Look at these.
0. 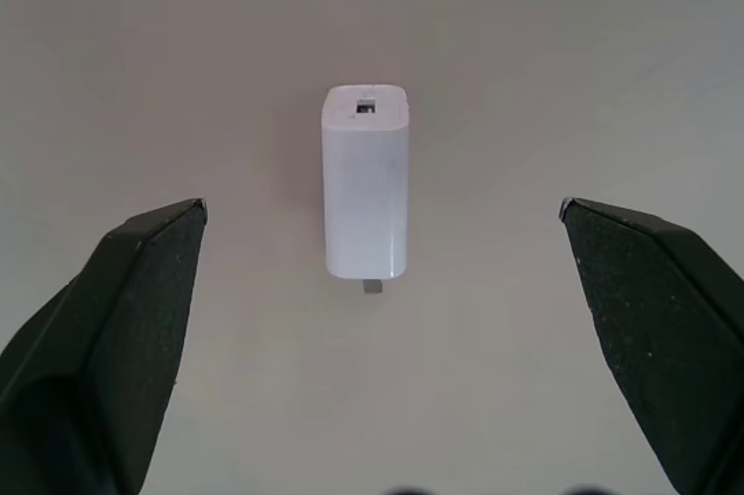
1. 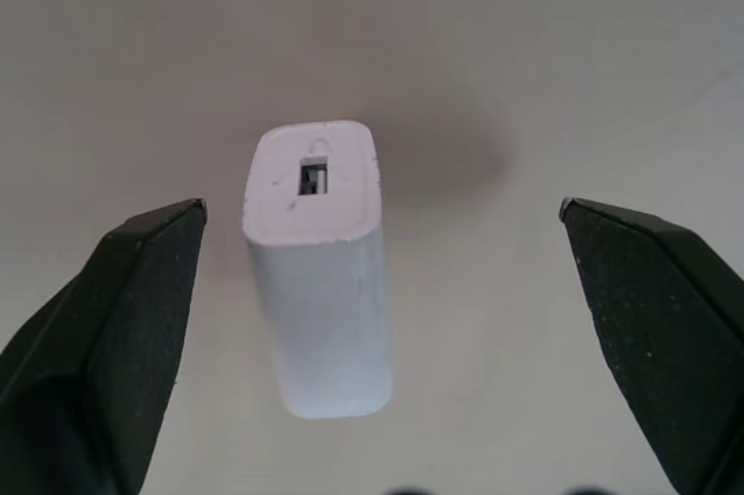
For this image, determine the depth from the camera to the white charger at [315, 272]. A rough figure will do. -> About 93 mm
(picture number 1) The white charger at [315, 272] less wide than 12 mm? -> No
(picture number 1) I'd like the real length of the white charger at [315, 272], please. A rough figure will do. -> About 63 mm
